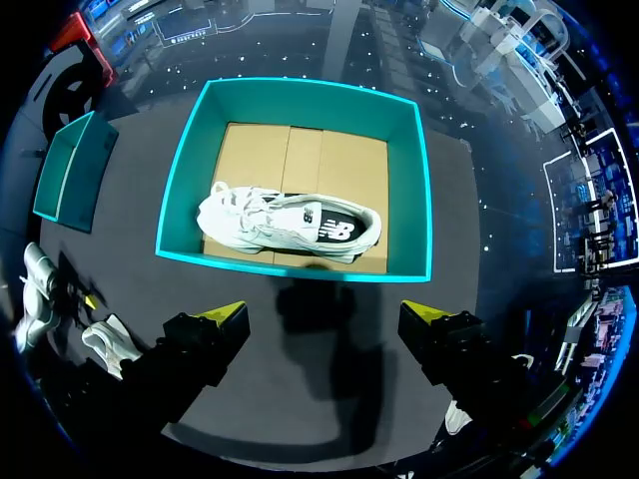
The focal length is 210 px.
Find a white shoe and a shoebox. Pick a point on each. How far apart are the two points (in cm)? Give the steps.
White shoe: at (285, 225), depth ~ 27.9 cm
Shoebox: at (300, 86), depth ~ 28.8 cm
Difference in the image plane ~ 22.9 cm
Depth difference = 28.8 - 27.9 = 0.9 cm
Distance = sqrt(difference in the image plane**2 + depth difference**2) = sqrt(22.9**2 + 0.9**2) = 22.9 cm
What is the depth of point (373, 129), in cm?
38.8
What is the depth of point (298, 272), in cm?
23.6
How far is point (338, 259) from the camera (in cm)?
36.5
